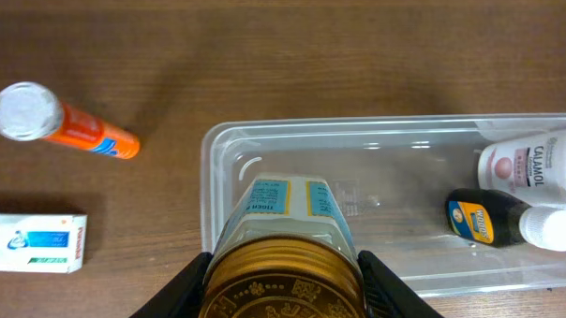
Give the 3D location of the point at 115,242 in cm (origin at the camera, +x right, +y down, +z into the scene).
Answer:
(-16.6, 8.3, 30.2)

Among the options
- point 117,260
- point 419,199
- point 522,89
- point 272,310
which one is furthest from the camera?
point 522,89

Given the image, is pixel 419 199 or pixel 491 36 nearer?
pixel 419 199

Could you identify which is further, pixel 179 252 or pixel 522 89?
pixel 522 89

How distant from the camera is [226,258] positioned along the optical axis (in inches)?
2.95

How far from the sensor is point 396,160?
0.33 meters

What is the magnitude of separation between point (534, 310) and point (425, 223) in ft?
0.50

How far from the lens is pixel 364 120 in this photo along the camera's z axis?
0.749 ft

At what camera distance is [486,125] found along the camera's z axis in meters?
0.24

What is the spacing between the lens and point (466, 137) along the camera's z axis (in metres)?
0.34

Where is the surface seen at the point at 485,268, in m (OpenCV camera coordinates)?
(0.219, 0.119, 0.320)

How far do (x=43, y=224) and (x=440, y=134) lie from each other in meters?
0.40

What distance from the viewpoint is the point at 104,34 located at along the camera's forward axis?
1.077ft

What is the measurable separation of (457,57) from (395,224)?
0.21 metres

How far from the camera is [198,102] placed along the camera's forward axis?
32.4cm

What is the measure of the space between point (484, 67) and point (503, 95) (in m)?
0.04

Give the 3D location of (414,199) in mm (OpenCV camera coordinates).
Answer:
(142, 44, 324)

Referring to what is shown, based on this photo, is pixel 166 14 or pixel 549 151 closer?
pixel 549 151

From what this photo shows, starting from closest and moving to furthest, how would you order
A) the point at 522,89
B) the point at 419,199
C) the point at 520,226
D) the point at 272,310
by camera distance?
the point at 272,310 → the point at 520,226 → the point at 419,199 → the point at 522,89

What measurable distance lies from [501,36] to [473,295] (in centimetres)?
29.9

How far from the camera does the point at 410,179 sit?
0.33 m

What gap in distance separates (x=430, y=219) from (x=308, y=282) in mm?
299

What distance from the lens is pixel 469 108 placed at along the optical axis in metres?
0.34
